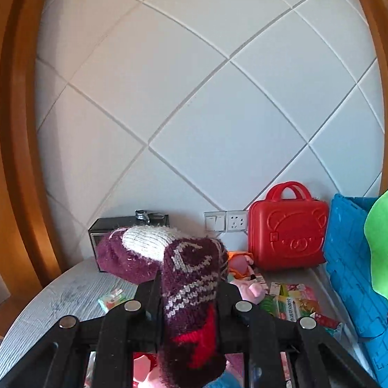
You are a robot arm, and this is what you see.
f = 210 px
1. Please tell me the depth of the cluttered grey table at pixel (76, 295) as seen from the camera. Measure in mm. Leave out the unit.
559
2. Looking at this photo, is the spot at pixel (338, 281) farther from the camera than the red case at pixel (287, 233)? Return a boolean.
False
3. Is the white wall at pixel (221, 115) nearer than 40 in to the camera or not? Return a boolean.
True
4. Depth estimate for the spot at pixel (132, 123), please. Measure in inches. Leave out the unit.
26.3
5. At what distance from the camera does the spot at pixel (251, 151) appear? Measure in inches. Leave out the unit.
27.8
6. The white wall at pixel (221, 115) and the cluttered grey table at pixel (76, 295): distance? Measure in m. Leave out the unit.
0.764
